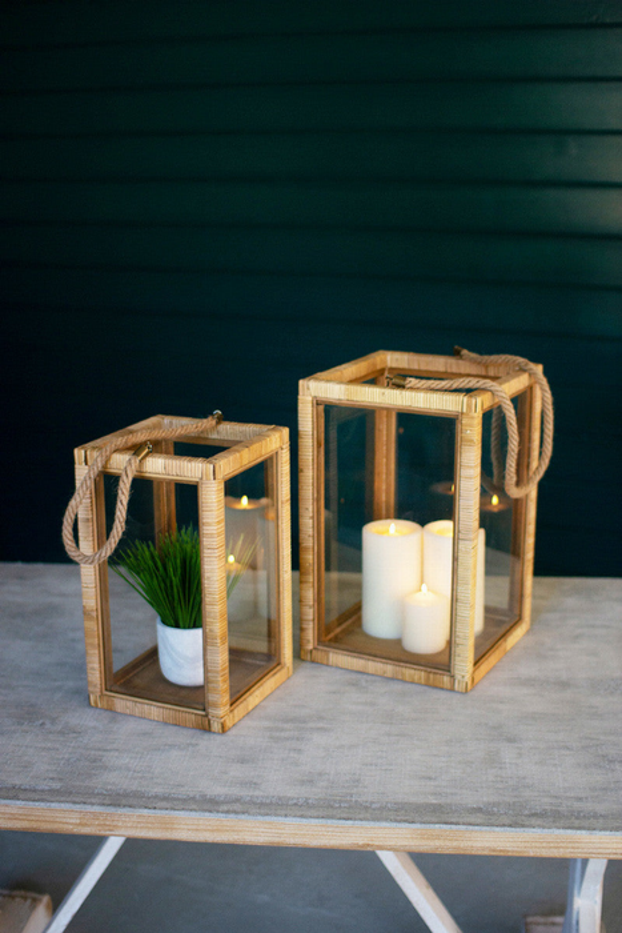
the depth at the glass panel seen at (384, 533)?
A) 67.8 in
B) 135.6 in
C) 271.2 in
A) 67.8 in
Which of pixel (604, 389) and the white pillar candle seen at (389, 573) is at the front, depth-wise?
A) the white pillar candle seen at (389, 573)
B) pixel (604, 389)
A) the white pillar candle seen at (389, 573)
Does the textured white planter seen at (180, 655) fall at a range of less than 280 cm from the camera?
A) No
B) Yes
B) Yes
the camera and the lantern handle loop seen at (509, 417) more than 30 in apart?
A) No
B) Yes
B) Yes
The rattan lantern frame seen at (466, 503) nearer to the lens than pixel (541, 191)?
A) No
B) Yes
B) Yes
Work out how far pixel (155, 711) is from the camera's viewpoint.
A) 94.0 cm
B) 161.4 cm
B) 161.4 cm
